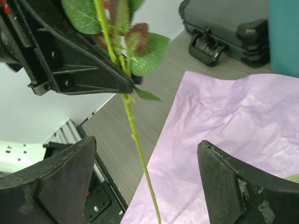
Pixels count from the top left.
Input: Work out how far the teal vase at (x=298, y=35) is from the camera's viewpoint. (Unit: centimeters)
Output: 37.1
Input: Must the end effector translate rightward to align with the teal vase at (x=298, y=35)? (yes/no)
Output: yes
